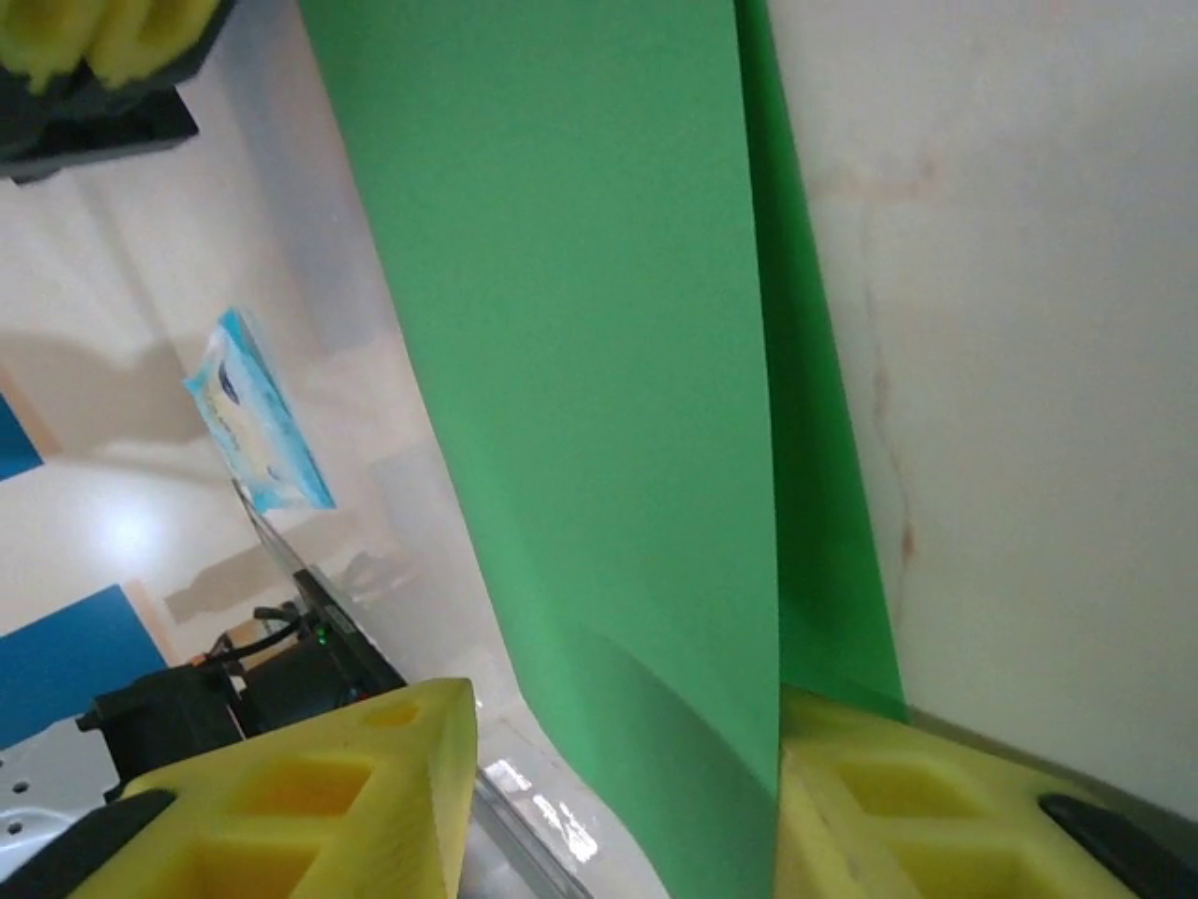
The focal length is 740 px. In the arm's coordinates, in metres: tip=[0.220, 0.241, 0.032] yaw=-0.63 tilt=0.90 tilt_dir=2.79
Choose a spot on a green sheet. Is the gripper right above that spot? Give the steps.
Green sheet: at (547, 148)
Going straight down, the gripper lands at: (680, 658)
Gap right in the picture ≈ -0.034 m
Gap up in the picture ≈ 0.058 m
Picture right, in the arm's axes = (cos(yaw), sin(yaw)) = (cos(-0.63), sin(-0.63)) = (0.808, -0.589)
Picture up, in the arm's axes = (-sin(yaw), cos(yaw)) = (0.589, 0.808)
Move = gap right · picture right + gap up · picture up = -0.034 · (0.808, -0.589) + 0.058 · (0.589, 0.808) = (0.007, 0.067) m
Target = tip + move = (0.220, 0.241) + (0.007, 0.067) = (0.227, 0.308) m
Distance to move = √(0.007² + 0.067²) = 0.067 m
Lined up (within 0.02 m)? 0.067 ≥ 0.02, so no
